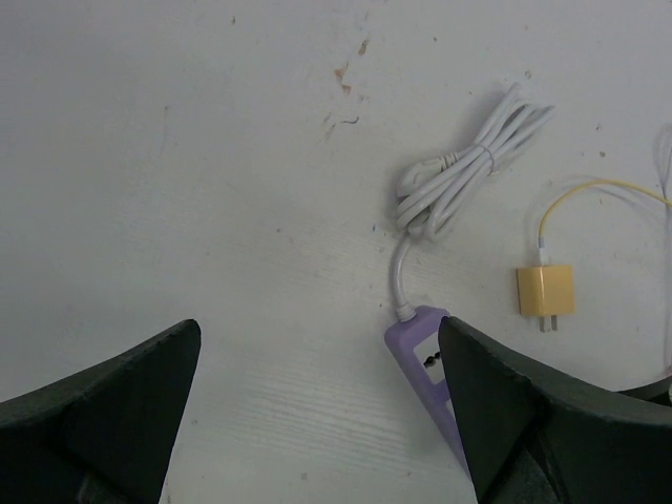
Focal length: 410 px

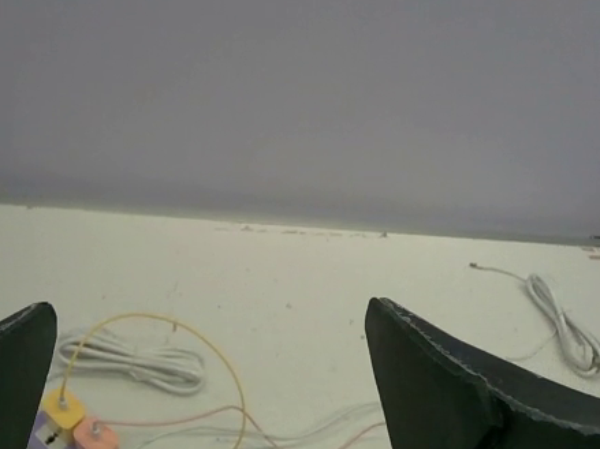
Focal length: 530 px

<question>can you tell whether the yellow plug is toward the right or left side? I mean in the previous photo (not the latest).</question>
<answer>right</answer>
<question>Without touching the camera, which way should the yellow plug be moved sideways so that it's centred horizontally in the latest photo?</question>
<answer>right</answer>
